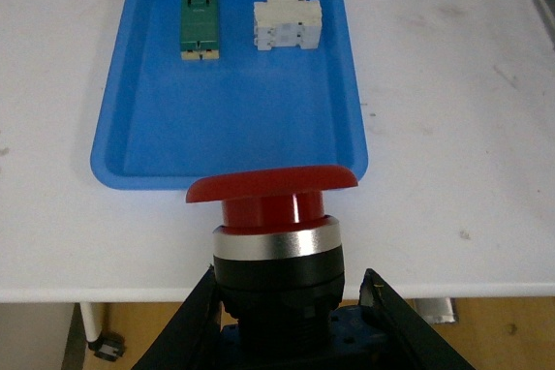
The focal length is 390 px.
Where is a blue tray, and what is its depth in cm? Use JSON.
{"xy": [180, 122], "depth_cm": 42.3}
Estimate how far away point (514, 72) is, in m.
0.46
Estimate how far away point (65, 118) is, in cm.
42.5
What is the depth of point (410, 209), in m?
0.38
